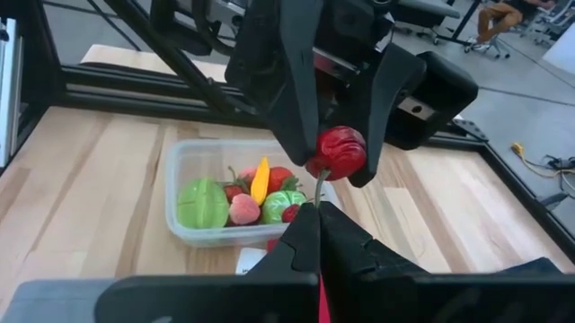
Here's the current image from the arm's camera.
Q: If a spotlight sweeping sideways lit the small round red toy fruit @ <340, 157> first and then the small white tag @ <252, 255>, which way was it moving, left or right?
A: Left
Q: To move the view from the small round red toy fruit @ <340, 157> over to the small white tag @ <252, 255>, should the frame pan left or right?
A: Left
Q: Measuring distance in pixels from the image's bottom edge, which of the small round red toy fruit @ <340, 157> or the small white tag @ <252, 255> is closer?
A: The small white tag
